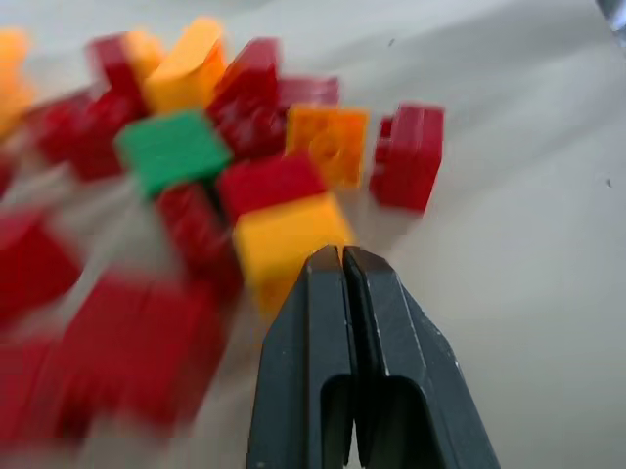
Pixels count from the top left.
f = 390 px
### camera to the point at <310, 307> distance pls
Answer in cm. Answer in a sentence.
The z-distance from the camera to the point at <310, 307> is 6.8 cm.

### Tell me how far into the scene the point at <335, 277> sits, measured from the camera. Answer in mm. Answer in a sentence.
The point at <335, 277> is at a depth of 74 mm.

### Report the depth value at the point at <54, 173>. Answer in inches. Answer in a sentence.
In camera coordinates, the point at <54, 173> has a depth of 7.5 in.

